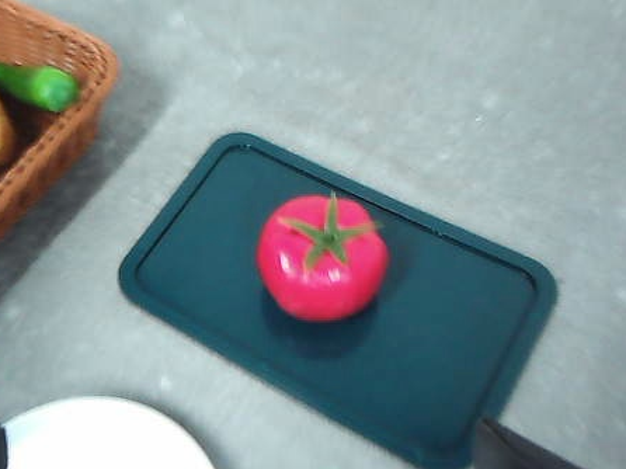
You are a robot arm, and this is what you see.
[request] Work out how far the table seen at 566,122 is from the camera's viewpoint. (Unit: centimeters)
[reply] ~47.6 cm.
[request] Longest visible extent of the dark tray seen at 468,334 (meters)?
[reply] ~0.266 m.
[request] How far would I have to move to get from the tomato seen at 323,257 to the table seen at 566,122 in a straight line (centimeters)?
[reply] ~24.6 cm.
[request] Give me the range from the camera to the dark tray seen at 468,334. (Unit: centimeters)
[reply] ~40.9 cm.
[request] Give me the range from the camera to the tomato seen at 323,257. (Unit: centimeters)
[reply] ~36.9 cm.
